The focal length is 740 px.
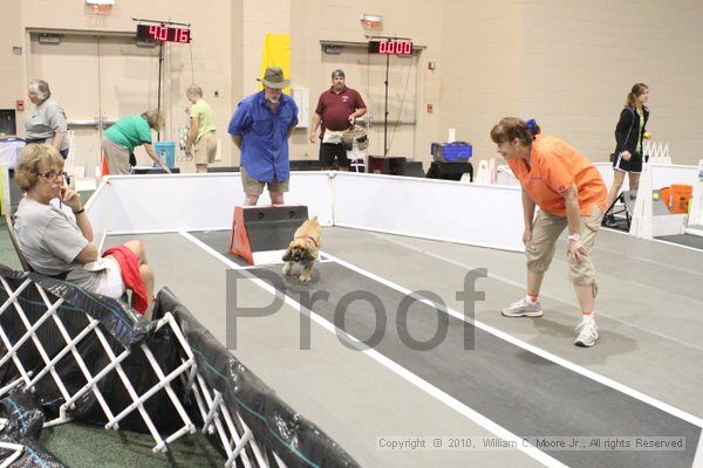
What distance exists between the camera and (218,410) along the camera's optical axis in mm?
2781

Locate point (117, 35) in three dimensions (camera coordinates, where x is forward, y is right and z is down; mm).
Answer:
(11633, -3697, -3141)

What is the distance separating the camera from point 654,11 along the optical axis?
13688 mm

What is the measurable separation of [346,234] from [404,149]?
684 cm

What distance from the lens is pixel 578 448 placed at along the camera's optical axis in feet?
10.6

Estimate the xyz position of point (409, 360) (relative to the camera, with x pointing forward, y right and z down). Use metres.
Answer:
(4.22, 0.33, 0.73)

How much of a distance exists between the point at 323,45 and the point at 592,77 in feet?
16.0

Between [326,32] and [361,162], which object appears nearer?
[361,162]

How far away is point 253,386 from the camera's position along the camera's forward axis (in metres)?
2.35

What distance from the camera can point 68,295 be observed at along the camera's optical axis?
10.7 ft

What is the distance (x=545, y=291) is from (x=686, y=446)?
8.41ft

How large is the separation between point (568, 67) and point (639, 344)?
925cm

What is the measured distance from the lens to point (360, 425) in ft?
11.1

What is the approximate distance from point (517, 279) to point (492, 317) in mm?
1187

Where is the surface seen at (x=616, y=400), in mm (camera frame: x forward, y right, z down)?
(3744, 1351, 850)

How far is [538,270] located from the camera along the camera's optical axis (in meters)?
4.87

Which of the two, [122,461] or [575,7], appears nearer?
[122,461]

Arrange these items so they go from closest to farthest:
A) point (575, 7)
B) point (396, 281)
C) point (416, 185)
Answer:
1. point (396, 281)
2. point (416, 185)
3. point (575, 7)

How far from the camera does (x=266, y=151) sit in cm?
670

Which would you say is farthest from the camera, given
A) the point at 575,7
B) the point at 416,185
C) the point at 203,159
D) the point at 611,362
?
the point at 575,7

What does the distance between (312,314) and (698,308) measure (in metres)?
2.93

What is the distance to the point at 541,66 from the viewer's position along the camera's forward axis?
12555 millimetres

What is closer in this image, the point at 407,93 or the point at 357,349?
the point at 357,349
